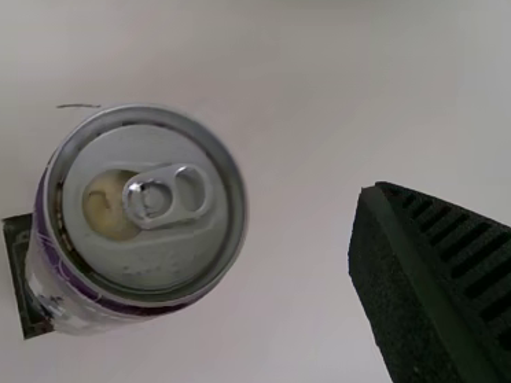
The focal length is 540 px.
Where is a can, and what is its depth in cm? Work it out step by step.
Pixel: (140, 214)
Opposite edges: (103, 111), (157, 314)
Size in the image = √((157 − 103)² + (314 − 111)²) = 210 px
True size ≈ 5.5 cm
Depth = focal length × true size / size in the image = 540 × 5.5 / 210 = 14.1 cm
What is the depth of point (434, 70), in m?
0.402
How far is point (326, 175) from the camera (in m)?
0.341
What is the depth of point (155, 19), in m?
0.340
